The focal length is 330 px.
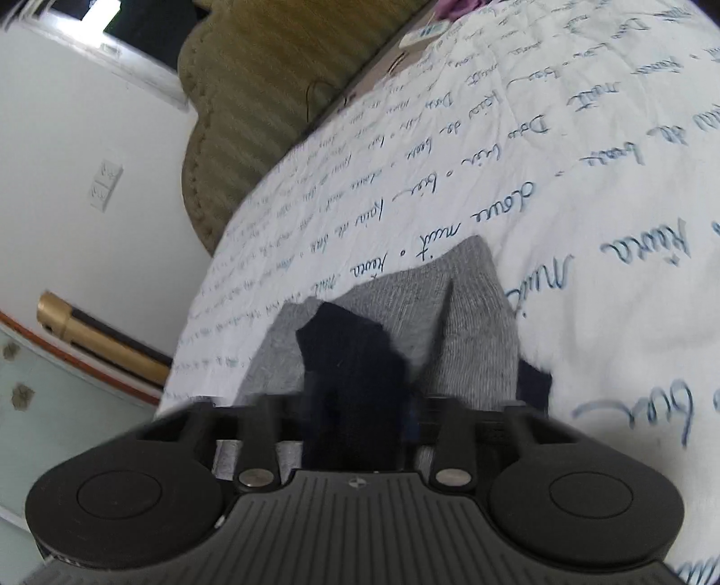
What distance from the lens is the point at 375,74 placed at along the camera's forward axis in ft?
2.606

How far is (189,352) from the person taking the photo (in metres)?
0.620

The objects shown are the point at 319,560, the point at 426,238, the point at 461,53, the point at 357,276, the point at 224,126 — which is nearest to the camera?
the point at 319,560

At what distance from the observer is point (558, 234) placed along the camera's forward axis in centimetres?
14.2

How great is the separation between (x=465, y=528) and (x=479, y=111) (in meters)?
0.299

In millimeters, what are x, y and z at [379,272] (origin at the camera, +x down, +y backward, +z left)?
(-24, -253, -17)

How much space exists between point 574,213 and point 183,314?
4.080ft

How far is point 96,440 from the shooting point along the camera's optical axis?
0.929 metres

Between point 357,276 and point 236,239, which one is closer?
point 357,276

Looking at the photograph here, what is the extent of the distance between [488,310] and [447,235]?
0.244 feet

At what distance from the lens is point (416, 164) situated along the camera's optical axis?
28.7cm

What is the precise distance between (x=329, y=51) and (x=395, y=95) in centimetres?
70.9

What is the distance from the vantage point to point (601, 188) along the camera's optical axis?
128 millimetres

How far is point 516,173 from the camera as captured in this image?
18.4 cm

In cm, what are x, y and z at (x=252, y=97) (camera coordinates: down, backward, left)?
(-64.7, -86.9, 32.7)

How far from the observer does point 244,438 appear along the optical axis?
0.072 meters

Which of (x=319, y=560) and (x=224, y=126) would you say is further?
(x=224, y=126)
